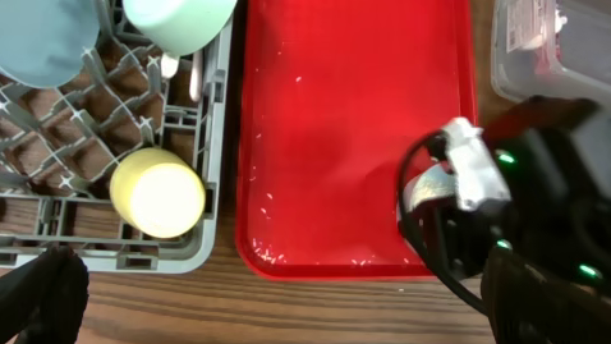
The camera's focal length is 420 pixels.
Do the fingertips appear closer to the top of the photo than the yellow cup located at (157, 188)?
no
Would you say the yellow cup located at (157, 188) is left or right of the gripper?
left
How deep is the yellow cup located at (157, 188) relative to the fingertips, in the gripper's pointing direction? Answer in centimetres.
18.5
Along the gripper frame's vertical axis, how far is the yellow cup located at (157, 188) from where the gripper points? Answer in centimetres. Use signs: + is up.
-10.9
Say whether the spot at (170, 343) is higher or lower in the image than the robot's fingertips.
lower
